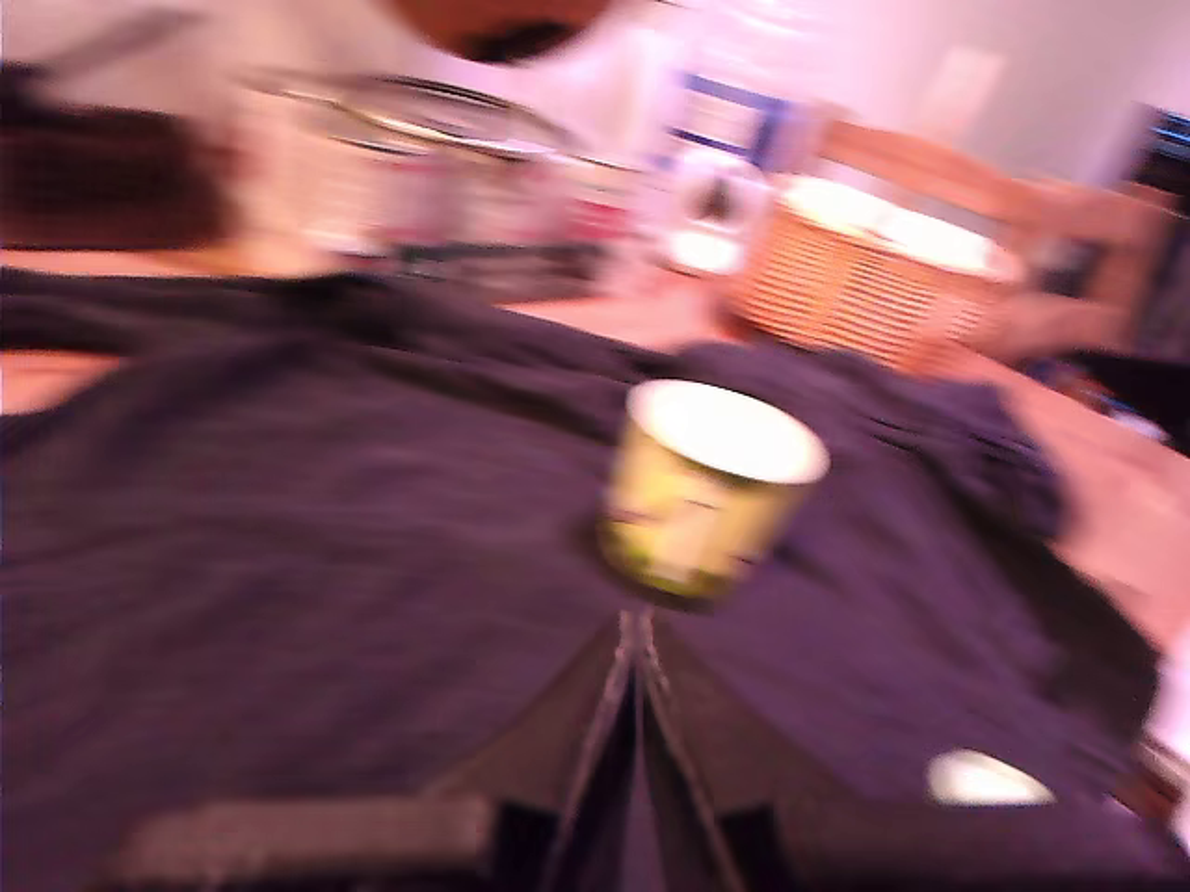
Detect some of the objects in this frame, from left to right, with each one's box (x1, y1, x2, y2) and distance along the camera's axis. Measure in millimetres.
1. dark cloth: [0, 271, 1155, 892]; 379 mm
2. dark cloth: [0, 63, 229, 249]; 564 mm
3. yellow paper cup: [602, 381, 829, 600]; 369 mm
4. white round lid: [628, 379, 829, 483]; 418 mm
5. orange woven basket: [729, 177, 1021, 374]; 697 mm
6. white round lid: [928, 749, 1054, 805]; 290 mm

